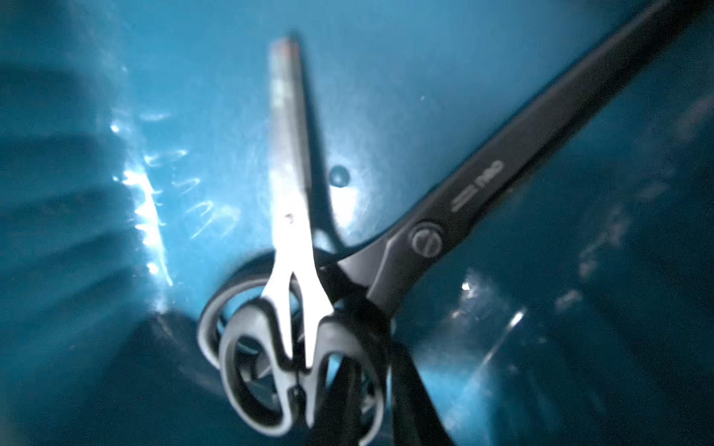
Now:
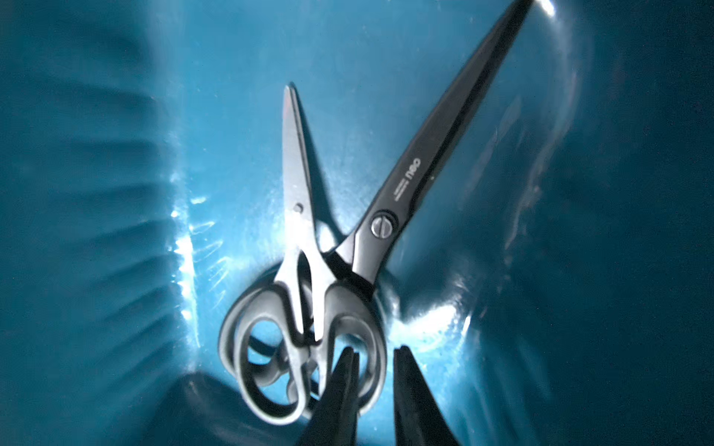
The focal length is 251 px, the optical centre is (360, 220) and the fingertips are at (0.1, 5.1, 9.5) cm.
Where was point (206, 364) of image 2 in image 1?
[181, 301]
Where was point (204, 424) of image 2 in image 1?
[182, 364]
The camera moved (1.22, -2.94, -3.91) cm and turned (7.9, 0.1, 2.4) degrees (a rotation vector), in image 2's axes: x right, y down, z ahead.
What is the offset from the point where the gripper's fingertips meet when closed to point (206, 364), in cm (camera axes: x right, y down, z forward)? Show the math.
In image 1: (181, 301)
Lens distortion: small
With the camera's turn undone = (181, 301) rotated by (-7.9, -0.1, -2.4) degrees = (174, 350)
Parallax in x = 174 - 206 = -32 px
Pixels from centre = 174 - 360 = -186 px
Depth = (focal length * move right - pixels from centre * move ahead) / parallax = (251 * 1.22 - (-186) * (-3.91)) / (-32) = (306.22 - 727.26) / (-32) = -421.04 / (-32) = 13.2 cm
Right of the camera ~ -8.2 cm
Down from the camera ~ 7.1 cm
From the fingertips = (right, down, depth) - fingertips = (-8.2, 7.1, 13.2) - (0.1, 5.1, 9.5) = (-8.3, 2.0, 3.7) cm
Is that point where the fingertips would close? no
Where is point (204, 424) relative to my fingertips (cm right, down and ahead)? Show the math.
In image 1: (182, 364)
Lens distortion: small
With the camera's turn undone = (182, 364) rotated by (-7.9, -0.1, -2.4) degrees = (171, 423)
Parallax in x = 171 - 204 = -33 px
Pixels from centre = 171 - 360 = -189 px
Depth = (focal length * move right - pixels from centre * move ahead) / parallax = (251 * 1.22 - (-189) * (-3.91)) / (-33) = (306.22 - 738.99) / (-33) = -432.77 / (-33) = 13.1 cm
Right of the camera ~ -8.2 cm
Down from the camera ~ 10.0 cm
From the fingertips = (right, down, depth) - fingertips = (-8.2, 10.0, 13.1) - (0.1, 5.1, 9.5) = (-8.3, 4.9, 3.6) cm
Is that point where the fingertips would close? no
